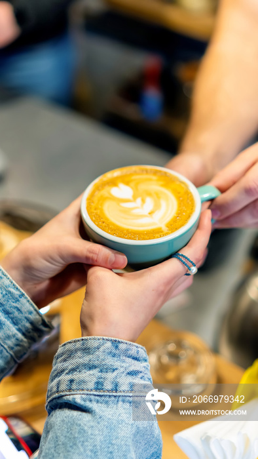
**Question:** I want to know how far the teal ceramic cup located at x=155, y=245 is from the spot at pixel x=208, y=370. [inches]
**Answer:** 6.8 in

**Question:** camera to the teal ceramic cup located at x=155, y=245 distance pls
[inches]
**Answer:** 18.2 in

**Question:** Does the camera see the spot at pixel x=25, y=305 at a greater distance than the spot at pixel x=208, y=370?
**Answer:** no

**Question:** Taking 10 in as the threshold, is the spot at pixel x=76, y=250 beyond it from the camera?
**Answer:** yes

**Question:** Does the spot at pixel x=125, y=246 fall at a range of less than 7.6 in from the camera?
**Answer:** no

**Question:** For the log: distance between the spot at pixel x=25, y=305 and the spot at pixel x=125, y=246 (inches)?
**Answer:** 3.9 in

